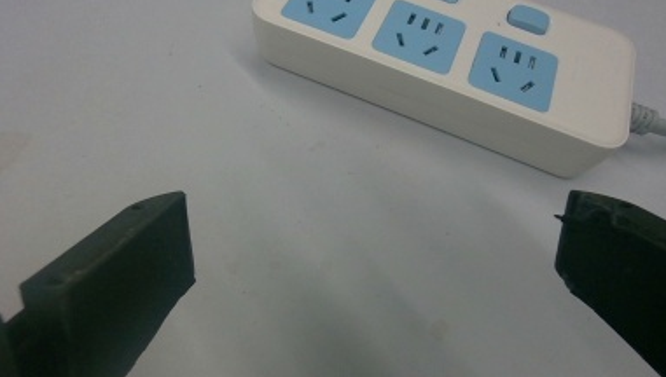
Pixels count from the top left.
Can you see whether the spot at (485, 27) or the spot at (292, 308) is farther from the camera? The spot at (485, 27)
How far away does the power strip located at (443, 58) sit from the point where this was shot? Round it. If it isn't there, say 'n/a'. 16 centimetres
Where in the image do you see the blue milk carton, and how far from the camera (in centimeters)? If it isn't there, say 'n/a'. n/a
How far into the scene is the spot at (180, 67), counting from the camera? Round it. 18 centimetres
